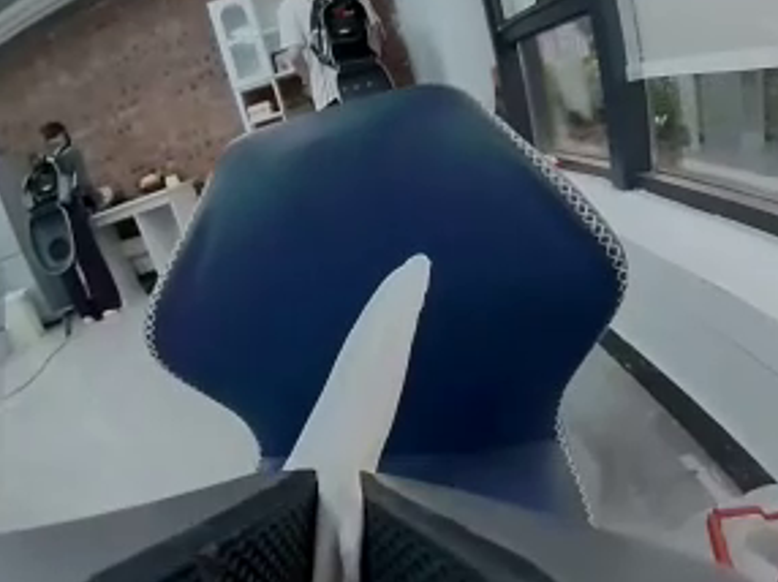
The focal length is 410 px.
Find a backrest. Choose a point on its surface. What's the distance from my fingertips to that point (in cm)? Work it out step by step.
Where the fingertips would meet: pixel (310, 464), depth ≈ 10.7 cm
Backrest: pixel (319, 202), depth ≈ 40.1 cm
Forward = object depth - fingertip depth = 40.1 - 10.7 = 29.4 cm
Right of the fingertips ≈ -0.9 cm
Down from the fingertips ≈ -11.9 cm
Straight-line distance = √(forward² + right² + down²) = √(29.4² + (-0.9)² + (-11.9)²) = 31.7 cm
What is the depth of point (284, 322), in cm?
41.9
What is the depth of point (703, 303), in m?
0.68
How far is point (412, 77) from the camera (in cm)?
304.8
